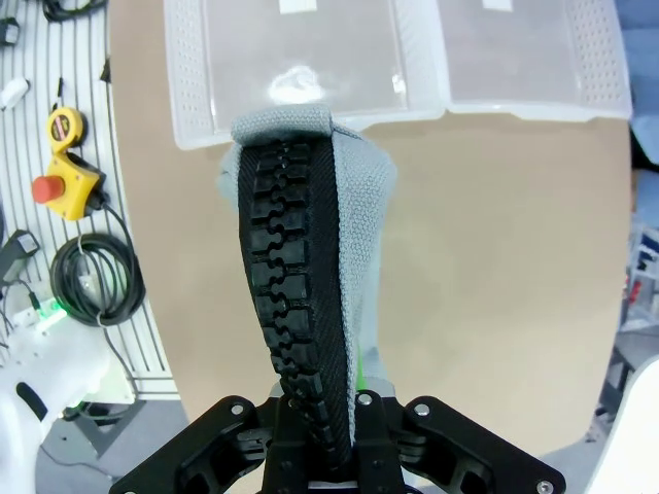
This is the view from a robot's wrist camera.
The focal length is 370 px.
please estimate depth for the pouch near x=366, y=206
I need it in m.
0.095 m
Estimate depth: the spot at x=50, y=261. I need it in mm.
509 mm
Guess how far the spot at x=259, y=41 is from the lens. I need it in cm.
31.5 cm
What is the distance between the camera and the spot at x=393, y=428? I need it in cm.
9.7 cm
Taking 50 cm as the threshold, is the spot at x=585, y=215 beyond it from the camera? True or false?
False
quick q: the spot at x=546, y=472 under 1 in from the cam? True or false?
False
